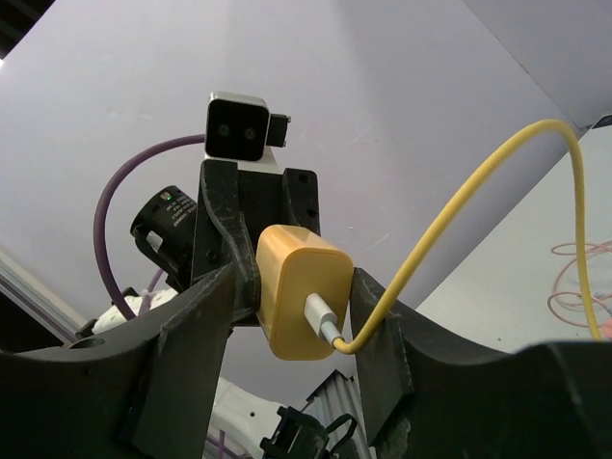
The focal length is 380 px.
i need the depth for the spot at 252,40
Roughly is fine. 0.75 meters
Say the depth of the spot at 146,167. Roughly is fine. 0.74 meters
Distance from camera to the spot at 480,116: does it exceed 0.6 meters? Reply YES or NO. YES
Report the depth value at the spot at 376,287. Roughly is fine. 0.12 meters
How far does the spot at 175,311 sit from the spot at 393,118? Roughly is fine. 0.78 meters
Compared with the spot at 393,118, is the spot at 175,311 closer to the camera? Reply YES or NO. YES
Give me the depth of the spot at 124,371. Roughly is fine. 0.06 meters
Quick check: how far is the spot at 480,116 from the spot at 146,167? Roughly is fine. 0.70 meters
